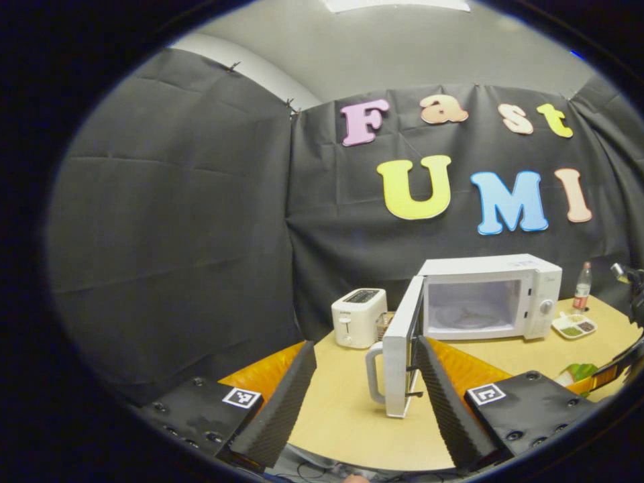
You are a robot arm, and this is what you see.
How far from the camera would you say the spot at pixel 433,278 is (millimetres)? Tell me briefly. 511 millimeters or so.
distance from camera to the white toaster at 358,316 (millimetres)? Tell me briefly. Its depth is about 599 millimeters.
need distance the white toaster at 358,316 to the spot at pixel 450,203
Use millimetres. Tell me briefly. About 670 millimeters.
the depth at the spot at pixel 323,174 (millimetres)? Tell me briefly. Maybe 1097 millimeters.
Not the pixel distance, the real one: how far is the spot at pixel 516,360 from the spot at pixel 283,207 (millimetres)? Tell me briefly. That's roughly 1206 millimeters.
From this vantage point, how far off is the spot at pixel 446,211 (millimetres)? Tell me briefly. 812 millimeters.
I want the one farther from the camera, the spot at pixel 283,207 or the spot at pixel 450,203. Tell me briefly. The spot at pixel 283,207 is deeper.
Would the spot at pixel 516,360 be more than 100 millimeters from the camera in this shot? Yes
